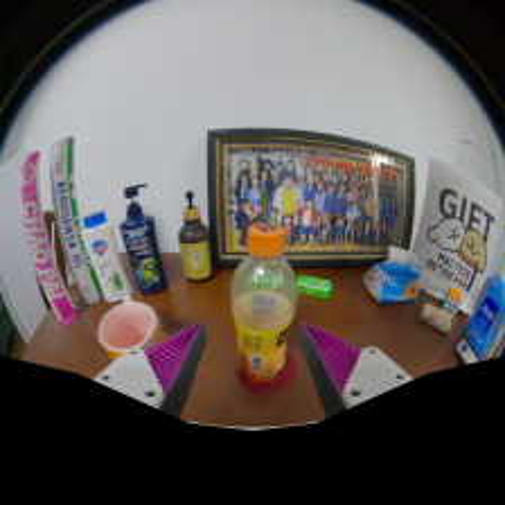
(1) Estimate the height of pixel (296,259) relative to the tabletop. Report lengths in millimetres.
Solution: 34 mm
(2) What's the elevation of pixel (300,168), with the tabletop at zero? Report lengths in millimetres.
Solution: 257 mm
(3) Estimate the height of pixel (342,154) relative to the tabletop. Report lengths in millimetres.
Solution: 304 mm
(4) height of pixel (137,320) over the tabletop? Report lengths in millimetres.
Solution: 68 mm
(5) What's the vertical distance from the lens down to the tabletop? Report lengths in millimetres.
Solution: 270 mm
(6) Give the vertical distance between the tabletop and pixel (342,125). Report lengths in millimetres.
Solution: 401 mm
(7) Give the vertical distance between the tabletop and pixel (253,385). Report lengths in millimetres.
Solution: 0 mm
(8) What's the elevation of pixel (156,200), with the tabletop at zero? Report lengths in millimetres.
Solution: 183 mm
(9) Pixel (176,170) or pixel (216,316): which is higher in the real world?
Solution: pixel (176,170)
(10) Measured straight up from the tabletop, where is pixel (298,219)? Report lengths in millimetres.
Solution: 129 mm
